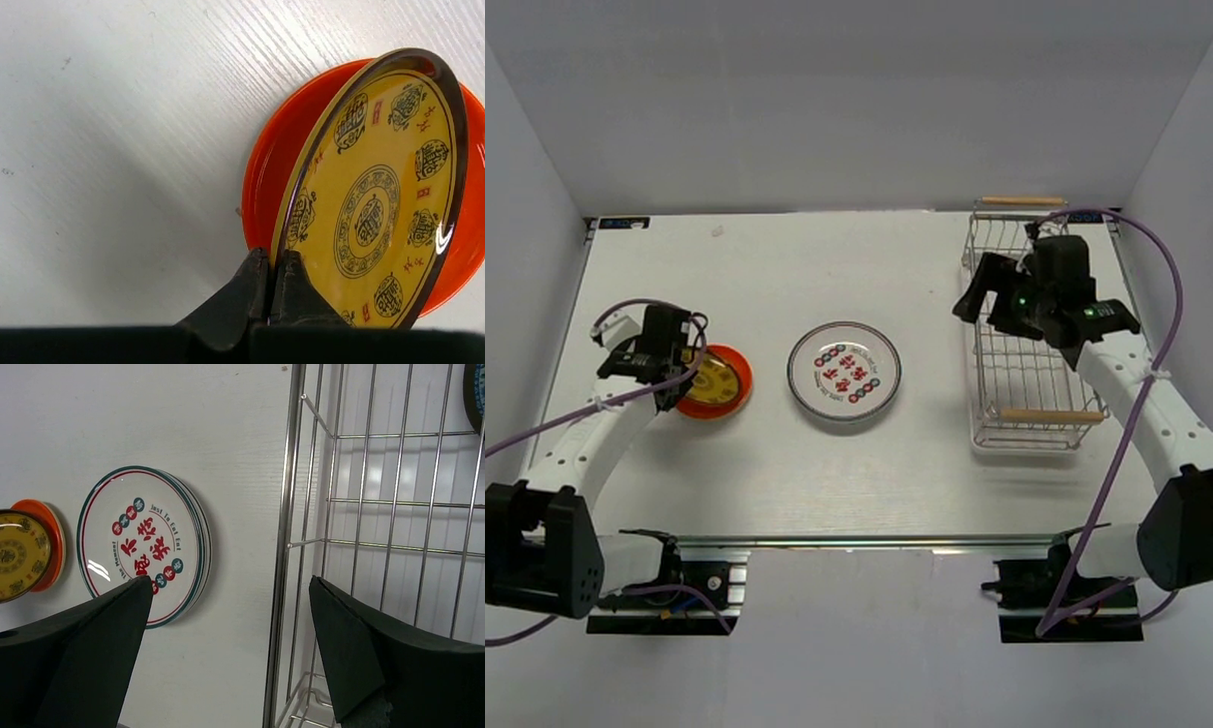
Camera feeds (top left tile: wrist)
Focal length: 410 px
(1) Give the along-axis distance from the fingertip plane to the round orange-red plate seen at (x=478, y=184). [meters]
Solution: approximately 0.085 m
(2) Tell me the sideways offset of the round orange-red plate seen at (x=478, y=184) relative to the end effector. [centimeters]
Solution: 11.5 cm to the right
